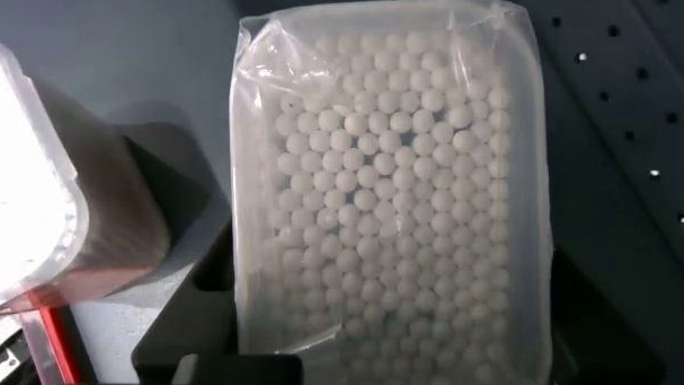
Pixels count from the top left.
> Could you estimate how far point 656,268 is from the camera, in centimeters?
About 19.8 centimeters from the camera.
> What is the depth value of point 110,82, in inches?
Estimated at 8.3 inches.
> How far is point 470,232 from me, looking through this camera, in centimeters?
Point 470,232 sits about 8.3 centimeters away.
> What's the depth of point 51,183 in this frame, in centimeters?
10.8 centimeters, roughly.
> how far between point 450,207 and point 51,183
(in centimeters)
~11.1 centimeters
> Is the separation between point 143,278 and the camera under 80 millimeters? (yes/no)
No.
